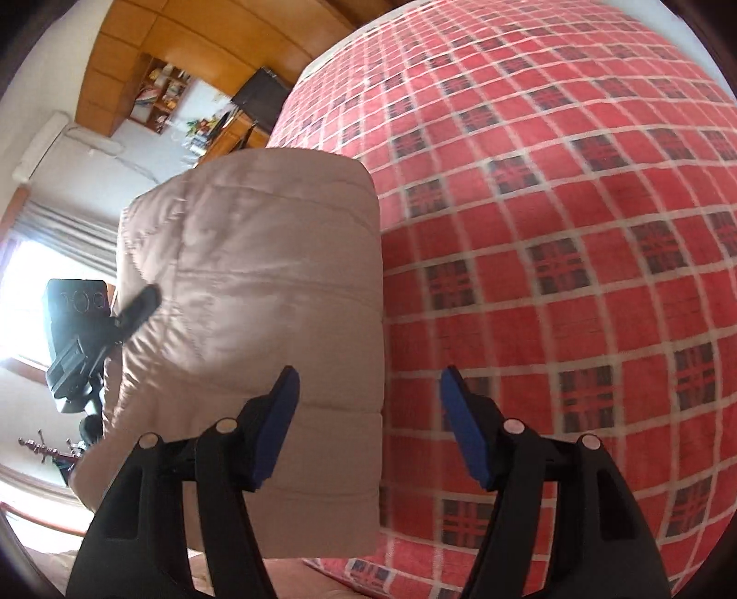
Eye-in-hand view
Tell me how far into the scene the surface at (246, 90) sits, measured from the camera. 1534 millimeters
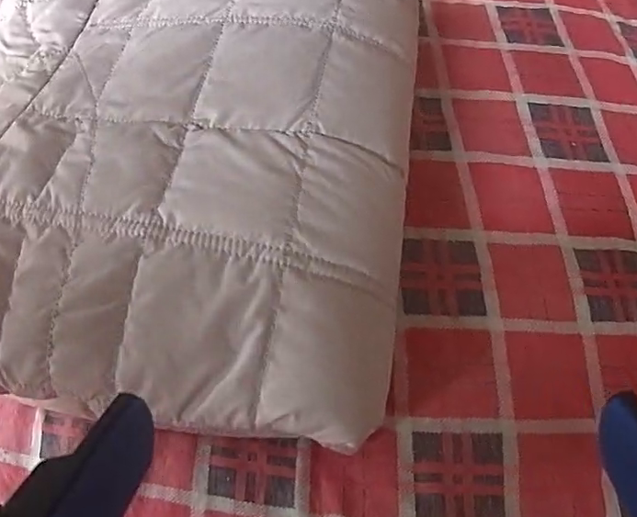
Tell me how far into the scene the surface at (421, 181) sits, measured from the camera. 302 millimeters
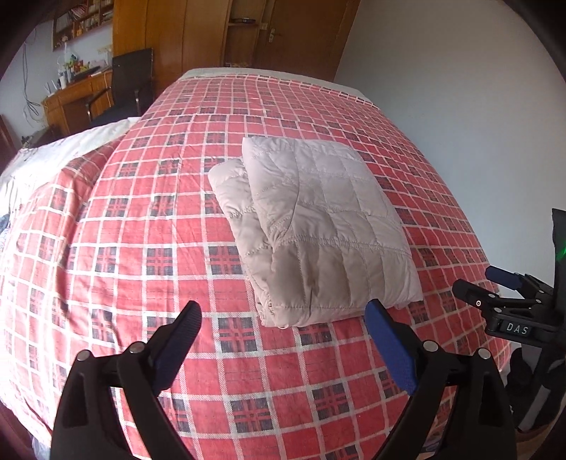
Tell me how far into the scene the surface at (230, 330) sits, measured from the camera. 220 millimeters
